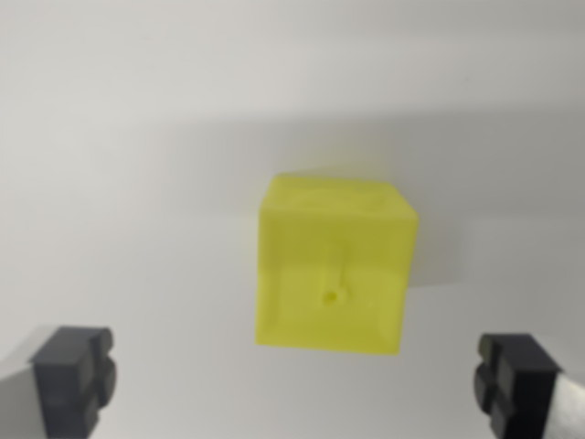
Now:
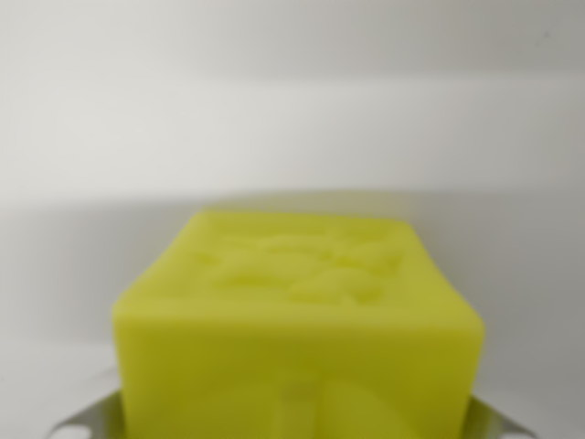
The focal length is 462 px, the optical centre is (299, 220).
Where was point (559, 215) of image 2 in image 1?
[476, 179]
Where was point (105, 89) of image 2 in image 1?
[224, 109]
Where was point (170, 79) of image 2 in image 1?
[260, 103]
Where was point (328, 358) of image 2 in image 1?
[350, 233]
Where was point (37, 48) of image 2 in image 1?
[188, 86]
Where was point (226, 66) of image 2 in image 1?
[290, 97]
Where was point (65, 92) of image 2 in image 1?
[202, 111]
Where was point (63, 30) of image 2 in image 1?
[203, 77]
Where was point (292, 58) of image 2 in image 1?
[326, 92]
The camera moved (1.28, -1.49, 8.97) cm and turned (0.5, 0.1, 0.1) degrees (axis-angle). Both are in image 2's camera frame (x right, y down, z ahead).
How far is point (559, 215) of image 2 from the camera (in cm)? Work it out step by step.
Match in image 1: (476, 179)
Lens distortion: small
With the camera's turn undone = (476, 179) rotated by (-0.5, -0.1, -0.1) degrees = (475, 183)
Shift in x = 475 − 559 = -84 px
Pixels from centre = 475 − 299 = 176 px
Depth = (focal length × move right − pixels from centre × move ahead) / shift = (462 × 1.28 − 176 × 8.97) / (-84) = (591.36 − 1578.72) / (-84) = -987.36 / (-84) = 11.8 cm
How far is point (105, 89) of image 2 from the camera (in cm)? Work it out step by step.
Match in image 1: (224, 109)
Lens distortion: small
With the camera's turn undone = (224, 109) rotated by (-0.5, -0.1, -0.1) degrees = (223, 113)
Shift in x = 223 − 105 = 118 px
Pixels from centre = 223 − 299 = -76 px
Depth = (focal length × move right − pixels from centre × move ahead) / shift = (462 × 1.28 − (-76) × 8.97) / 118 = (591.36 − (-681.72)) / 118 = 1273.08 / 118 = 10.8 cm
